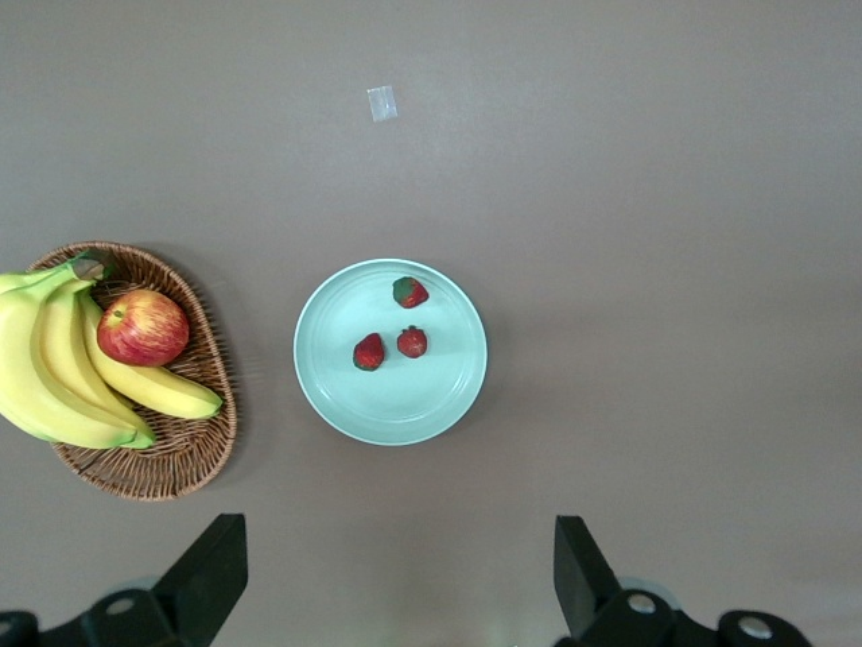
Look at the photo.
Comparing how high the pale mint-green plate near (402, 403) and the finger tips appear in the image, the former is higher.
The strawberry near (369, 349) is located 372 millimeters from the end effector's fingertips.
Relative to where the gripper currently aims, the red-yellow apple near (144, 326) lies 260 millimeters left and 36 millimeters up.
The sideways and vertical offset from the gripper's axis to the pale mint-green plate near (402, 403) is 26 millimeters left and 54 millimeters down.
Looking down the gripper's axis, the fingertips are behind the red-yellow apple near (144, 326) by 322 millimeters.
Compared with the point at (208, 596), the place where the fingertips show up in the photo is higher.
